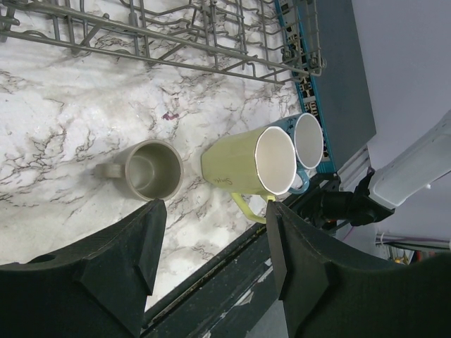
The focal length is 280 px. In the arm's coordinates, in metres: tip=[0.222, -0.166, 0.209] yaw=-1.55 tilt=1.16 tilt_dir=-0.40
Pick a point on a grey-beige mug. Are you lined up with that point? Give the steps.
Grey-beige mug: pixel (146, 170)
Spot straight below the gripper: (93, 206)
Gap right in the picture ≈ 0.053 m
Gap up in the picture ≈ 0.042 m
Picture right, in the arm's axes = (cos(yaw), sin(yaw)) = (cos(-1.55), sin(-1.55)) = (0.021, -1.000)
Picture up, in the arm's axes = (-sin(yaw), cos(yaw)) = (1.000, 0.021)
Move = gap right × picture right + gap up × picture up = 0.053 × (0.021, -1.000) + 0.042 × (1.000, 0.021) = (0.043, -0.052) m
New position = tip + move = (0.222, -0.166) + (0.043, -0.052) = (0.265, -0.218) m
Distance to move = √(0.043² + (-0.052)²) = 0.067 m
Lined up (within 0.02 m)? 0.067 ≥ 0.02, so no
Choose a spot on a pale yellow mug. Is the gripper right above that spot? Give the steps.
Pale yellow mug: pixel (252, 162)
Spot straight below the gripper: (93, 206)
Gap right in the picture ≈ 0.130 m
Gap up in the picture ≈ 0.049 m
Picture right, in the arm's axes = (cos(yaw), sin(yaw)) = (cos(-1.55), sin(-1.55)) = (0.021, -1.000)
Picture up, in the arm's axes = (-sin(yaw), cos(yaw)) = (1.000, 0.021)
Move = gap right × picture right + gap up × picture up = 0.130 × (0.021, -1.000) + 0.049 × (1.000, 0.021) = (0.052, -0.129) m
New position = tip + move = (0.222, -0.166) + (0.052, -0.129) = (0.274, -0.295) m
Distance to move = √(0.052² + (-0.129)²) = 0.139 m
Lined up (within 0.02 m)? 0.139 ≥ 0.02, so no
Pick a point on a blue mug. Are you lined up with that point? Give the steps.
Blue mug: pixel (303, 127)
Spot straight below the gripper: (93, 206)
Gap right in the picture ≈ 0.265 m
Gap up in the picture ≈ 0.120 m
Picture right, in the arm's axes = (cos(yaw), sin(yaw)) = (cos(-1.55), sin(-1.55)) = (0.021, -1.000)
Picture up, in the arm's axes = (-sin(yaw), cos(yaw)) = (1.000, 0.021)
Move = gap right × picture right + gap up × picture up = 0.265 × (0.021, -1.000) + 0.120 × (1.000, 0.021) = (0.126, -0.262) m
New position = tip + move = (0.222, -0.166) + (0.126, -0.262) = (0.348, -0.428) m
Distance to move = √(0.126² + (-0.262)²) = 0.291 m
Lined up (within 0.02 m)? 0.291 ≥ 0.02, so no
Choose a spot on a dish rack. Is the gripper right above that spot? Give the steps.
Dish rack: pixel (235, 38)
Spot straight below the gripper: (93, 206)
Gap right in the picture ≈ 0.198 m
Gap up in the picture ≈ 0.273 m
Picture right, in the arm's axes = (cos(yaw), sin(yaw)) = (cos(-1.55), sin(-1.55)) = (0.021, -1.000)
Picture up, in the arm's axes = (-sin(yaw), cos(yaw)) = (1.000, 0.021)
Move = gap right × picture right + gap up × picture up = 0.198 × (0.021, -1.000) + 0.273 × (1.000, 0.021) = (0.277, -0.192) m
New position = tip + move = (0.222, -0.166) + (0.277, -0.192) = (0.499, -0.358) m
Distance to move = √(0.277² + (-0.192)²) = 0.337 m
Lined up (within 0.02 m)? 0.337 ≥ 0.02, so no
